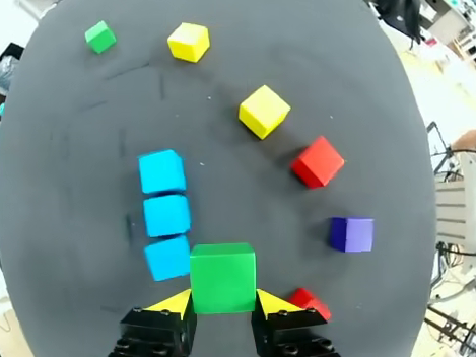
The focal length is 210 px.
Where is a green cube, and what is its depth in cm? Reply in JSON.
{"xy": [221, 268], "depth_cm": 9.6}
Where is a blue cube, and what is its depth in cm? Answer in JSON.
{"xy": [160, 166], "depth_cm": 16.0}
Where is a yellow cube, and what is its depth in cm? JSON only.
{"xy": [262, 111], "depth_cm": 15.6}
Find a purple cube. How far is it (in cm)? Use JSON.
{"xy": [352, 232], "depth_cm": 15.6}
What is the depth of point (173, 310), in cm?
7.9
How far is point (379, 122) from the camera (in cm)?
18.2
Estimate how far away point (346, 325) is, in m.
0.188
